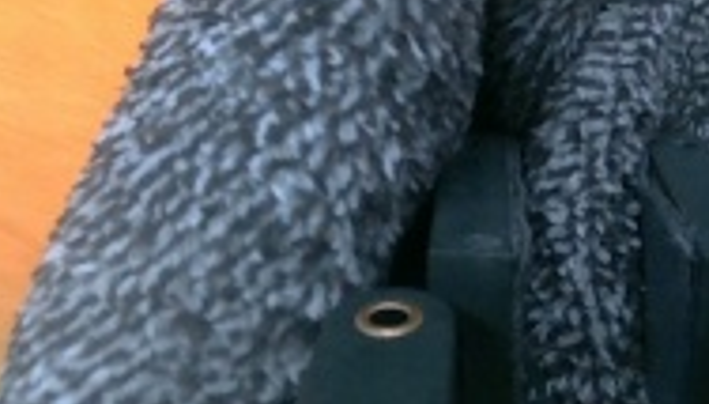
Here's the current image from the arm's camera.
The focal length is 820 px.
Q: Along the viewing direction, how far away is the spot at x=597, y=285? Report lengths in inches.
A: Depth: 3.5 inches.
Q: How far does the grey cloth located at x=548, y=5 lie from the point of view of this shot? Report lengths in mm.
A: The camera is 92 millimeters from the grey cloth located at x=548, y=5.
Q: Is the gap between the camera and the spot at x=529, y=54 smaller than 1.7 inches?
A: No
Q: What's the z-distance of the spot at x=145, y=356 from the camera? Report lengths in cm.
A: About 8.1 centimeters.
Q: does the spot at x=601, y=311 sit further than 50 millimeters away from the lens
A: Yes
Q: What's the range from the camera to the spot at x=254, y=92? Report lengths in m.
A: Estimated at 0.084 meters.
